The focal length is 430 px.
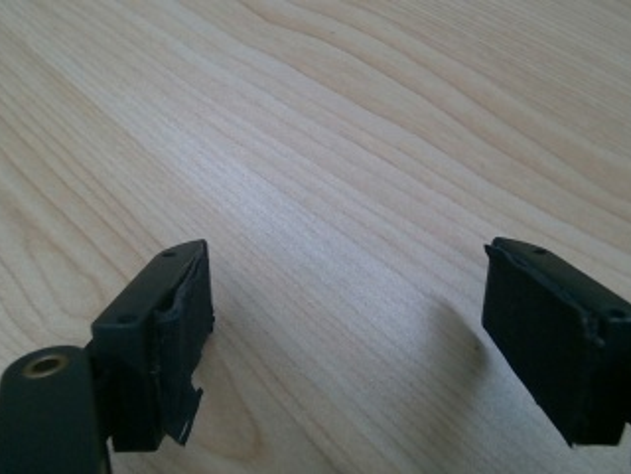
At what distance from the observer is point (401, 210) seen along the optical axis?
12.5 centimetres

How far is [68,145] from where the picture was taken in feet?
0.42

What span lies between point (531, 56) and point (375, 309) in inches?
4.75

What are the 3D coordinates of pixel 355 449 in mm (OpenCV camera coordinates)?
(9, 47, 96)

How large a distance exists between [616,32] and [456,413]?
168mm

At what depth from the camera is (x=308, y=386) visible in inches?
3.98

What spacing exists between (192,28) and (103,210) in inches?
3.13

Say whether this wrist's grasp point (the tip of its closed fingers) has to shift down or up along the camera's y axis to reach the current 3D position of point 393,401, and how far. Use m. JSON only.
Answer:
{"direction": "down", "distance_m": 0.032}

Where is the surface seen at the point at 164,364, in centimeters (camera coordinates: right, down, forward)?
(-2.3, 2.0, 6.6)

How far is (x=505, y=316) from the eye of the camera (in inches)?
3.33

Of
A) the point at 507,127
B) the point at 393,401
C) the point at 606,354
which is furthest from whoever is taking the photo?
the point at 507,127

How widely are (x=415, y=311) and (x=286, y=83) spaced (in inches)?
3.41

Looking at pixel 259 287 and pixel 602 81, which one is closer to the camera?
pixel 259 287

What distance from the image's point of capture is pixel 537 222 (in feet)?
0.42

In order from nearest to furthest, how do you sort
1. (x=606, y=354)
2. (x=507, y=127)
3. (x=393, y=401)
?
(x=606, y=354), (x=393, y=401), (x=507, y=127)

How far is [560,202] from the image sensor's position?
13.1cm

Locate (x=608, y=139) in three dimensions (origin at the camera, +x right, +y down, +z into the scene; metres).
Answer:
(0.099, -0.033, 0.145)

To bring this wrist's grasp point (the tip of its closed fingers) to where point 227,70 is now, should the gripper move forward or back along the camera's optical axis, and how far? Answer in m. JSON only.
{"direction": "forward", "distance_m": 0.035}

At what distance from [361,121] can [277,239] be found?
5.1cm

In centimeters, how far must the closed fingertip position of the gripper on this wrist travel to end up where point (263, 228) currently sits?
2.5

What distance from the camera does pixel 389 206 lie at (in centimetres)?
12.6

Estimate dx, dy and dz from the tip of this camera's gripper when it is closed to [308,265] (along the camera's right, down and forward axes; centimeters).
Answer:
(-1.0, 0.1, 0.3)

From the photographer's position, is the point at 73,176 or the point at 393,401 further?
the point at 73,176

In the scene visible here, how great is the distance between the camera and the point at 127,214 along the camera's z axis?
11.8 centimetres

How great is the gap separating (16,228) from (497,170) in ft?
0.46

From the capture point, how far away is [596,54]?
165 millimetres
